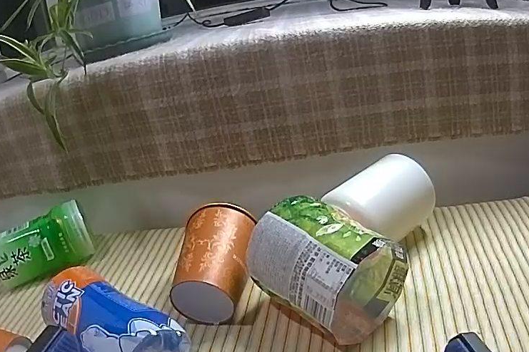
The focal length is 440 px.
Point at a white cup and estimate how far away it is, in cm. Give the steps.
Pixel: (383, 195)
Edges: (364, 170), (406, 235)
Size in pixels = sqrt((406 - 364)^2 + (235 - 170)^2) = 77 px
True size: about 6.9 cm
Depth = focal length * true size / size in pixels = 440 * 6.9 / 77 = 39.4 cm
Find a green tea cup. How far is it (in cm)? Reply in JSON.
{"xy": [40, 246], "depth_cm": 42.6}
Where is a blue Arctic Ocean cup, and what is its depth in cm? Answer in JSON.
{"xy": [118, 334], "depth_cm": 25.9}
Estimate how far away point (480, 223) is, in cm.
39.7
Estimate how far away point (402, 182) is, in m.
0.372
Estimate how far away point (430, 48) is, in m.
0.391
